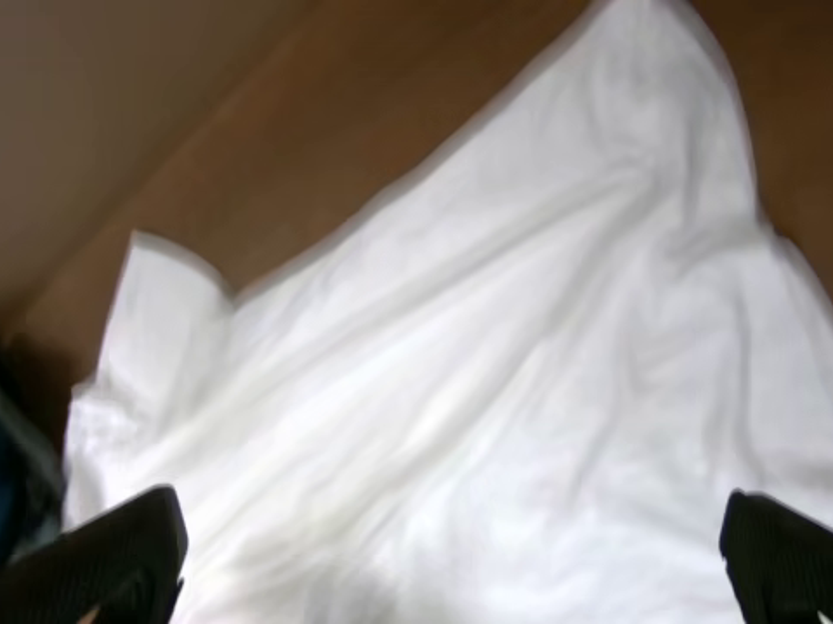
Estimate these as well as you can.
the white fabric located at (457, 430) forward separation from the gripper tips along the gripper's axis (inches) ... 10.6
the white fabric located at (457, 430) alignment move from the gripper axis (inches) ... left: 0.3, down: 7.2
